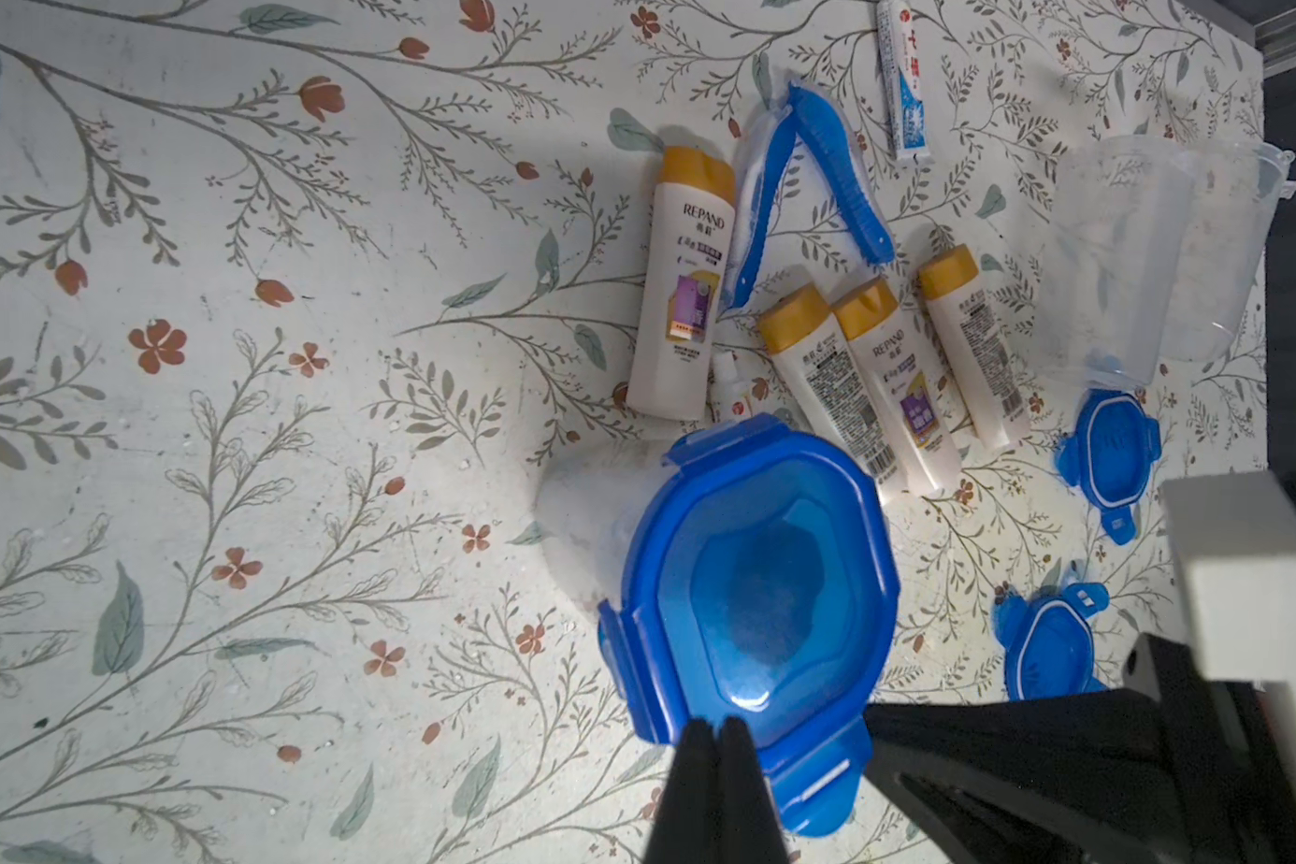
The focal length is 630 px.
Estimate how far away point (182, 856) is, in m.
0.220
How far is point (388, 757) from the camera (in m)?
0.250
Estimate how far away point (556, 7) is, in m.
0.288
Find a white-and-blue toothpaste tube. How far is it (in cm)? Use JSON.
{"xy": [900, 55], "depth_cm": 36.7}
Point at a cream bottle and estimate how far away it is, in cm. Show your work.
Location: (694, 195)
Edge pixels: (665, 417), (701, 151)
Size in the image = √((701 − 665)² + (417 − 151)²) = 268 px
Actual size ≈ 11.8 cm
Distance from the camera = focal length × actual size ÷ size in the image = 630 × 11.8 ÷ 268 = 27.7 cm
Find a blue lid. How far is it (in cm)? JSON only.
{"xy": [706, 609], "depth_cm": 14.7}
